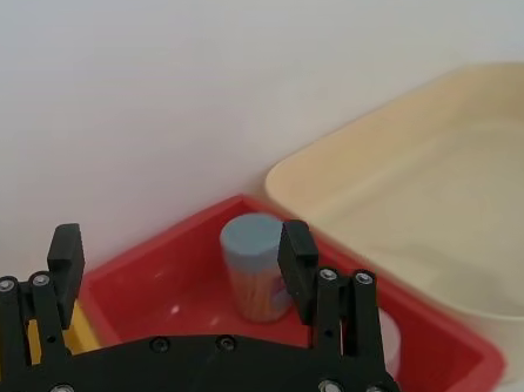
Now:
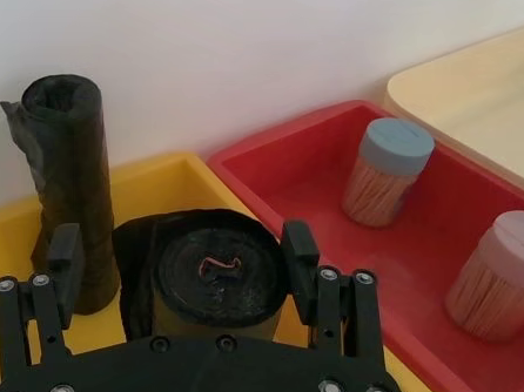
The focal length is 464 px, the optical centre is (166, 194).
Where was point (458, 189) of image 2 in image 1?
hidden
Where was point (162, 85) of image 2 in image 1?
[5, 234]
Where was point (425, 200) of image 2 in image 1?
hidden
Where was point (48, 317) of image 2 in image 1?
on the gripper
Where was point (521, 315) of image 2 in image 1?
out of view
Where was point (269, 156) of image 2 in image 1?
[146, 270]
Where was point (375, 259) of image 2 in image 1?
hidden
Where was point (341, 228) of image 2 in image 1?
[232, 329]
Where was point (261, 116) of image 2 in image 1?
[133, 234]
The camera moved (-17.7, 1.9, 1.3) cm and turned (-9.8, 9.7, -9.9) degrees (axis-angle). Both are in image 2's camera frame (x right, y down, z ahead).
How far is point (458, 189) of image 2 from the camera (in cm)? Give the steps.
Same point in image 1: hidden, so can't triangulate
Depth ≈ 36.1 cm
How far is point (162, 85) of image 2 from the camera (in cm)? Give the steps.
Same point in image 1: (5, 234)
Lens distortion: small
With the camera's turn undone = (5, 234) rotated by (9.8, -9.7, 9.9) degrees = (-88, 117)
Shift in x = -88 − 162 = -250 px
Pixels from centre = -88 − 166 = -254 px
Depth = (focal length × move right − pixels from centre × move ahead) ÷ shift = (464 × (-17.7) − (-254) × 1.3) ÷ (-250) = (-8212.8 − (-330.2)) ÷ (-250) = -7882.6 ÷ (-250) = 31.5 cm
